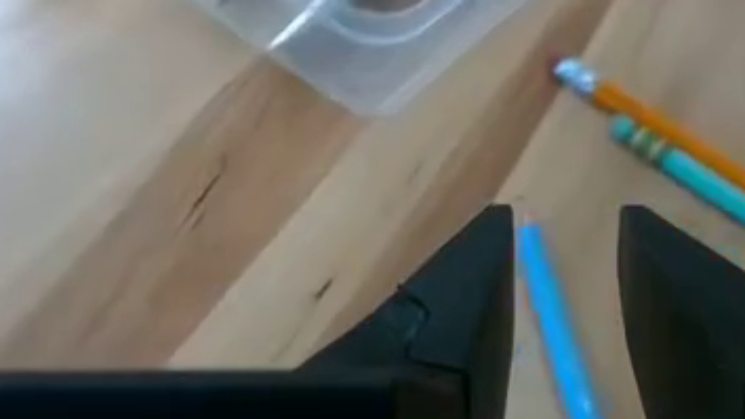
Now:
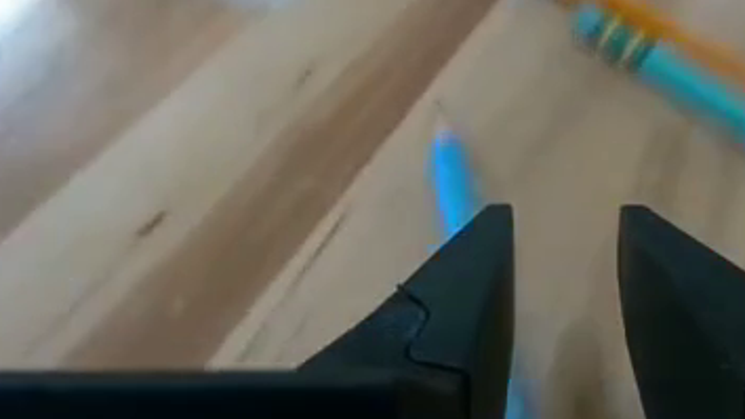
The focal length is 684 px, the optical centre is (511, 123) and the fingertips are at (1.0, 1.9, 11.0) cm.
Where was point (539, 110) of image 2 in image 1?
[590, 198]
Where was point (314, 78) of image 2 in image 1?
[421, 174]
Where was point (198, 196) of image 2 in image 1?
[353, 268]
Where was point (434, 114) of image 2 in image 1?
[513, 204]
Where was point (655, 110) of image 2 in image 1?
[676, 199]
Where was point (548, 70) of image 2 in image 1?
[594, 165]
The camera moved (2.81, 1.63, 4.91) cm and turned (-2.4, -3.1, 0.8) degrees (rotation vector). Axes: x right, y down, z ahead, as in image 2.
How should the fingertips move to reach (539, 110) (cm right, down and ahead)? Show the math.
Match in image 1: (590, 198)
Lens distortion: small
Corrected for the turn = (590, 198) rotated by (2.4, 3.1, -0.8) degrees = (628, 168)
Disparity in x = 628 − 539 = 89 px
Pixels from centre = 628 − 511 = 117 px
Depth = (focal length × move right − pixels from centre × move ahead) ÷ disparity = (684 × 2.81 − 117 × 4.91) ÷ 89 = (1922.04 − 574.47) ÷ 89 = 1347.57 ÷ 89 = 15.1 cm
Right of the camera = (x − centre x) × depth ÷ focal length = (539 − 511) × 15.1 ÷ 684 = 0.6 cm
Down from the camera = (y − centre y) × depth ÷ focal length = (110 − 123) × 15.1 ÷ 684 = -0.3 cm
From the fingertips = (right, down, depth) − fingertips = (0.6, -0.3, 15.1) − (1.0, 1.9, 11.0) = (-0.4, -2.2, 4.1) cm
Between the fingers? no
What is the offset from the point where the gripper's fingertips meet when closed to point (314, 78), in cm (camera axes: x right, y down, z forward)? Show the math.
Match in image 1: (421, 174)
Lens distortion: small
Corrected for the turn = (421, 174) rotated by (2.4, 3.1, -0.8) degrees = (459, 146)
Disparity in x = 459 − 314 = 145 px
Pixels from centre = 459 − 511 = -52 px
Depth = (focal length × move right − pixels from centre × move ahead) ÷ disparity = (684 × 2.81 − (-52) × 4.91) ÷ 145 = (1922.04 − (-255.32)) ÷ 145 = 2177.36 ÷ 145 = 15.0 cm
Right of the camera = (x − centre x) × depth ÷ focal length = (314 − 511) × 15.0 ÷ 684 = -4.3 cm
Down from the camera = (y − centre y) × depth ÷ focal length = (78 − 123) × 15.0 ÷ 684 = -1.0 cm
From the fingertips = (right, down, depth) − fingertips = (-4.3, -1.0, 15.0) − (1.0, 1.9, 11.0) = (-5.3, -2.9, 4.0) cm
Between the fingers? no
